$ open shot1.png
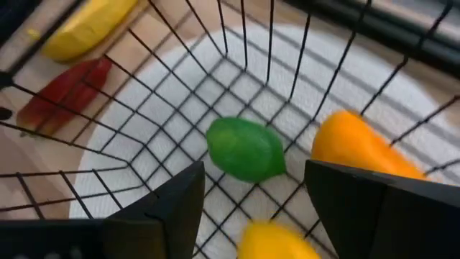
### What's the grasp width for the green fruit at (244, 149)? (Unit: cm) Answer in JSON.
{"result_cm": 4.7}

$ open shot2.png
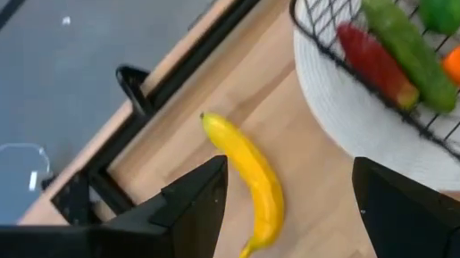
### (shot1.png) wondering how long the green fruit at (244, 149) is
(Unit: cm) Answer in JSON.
{"result_cm": 7.1}

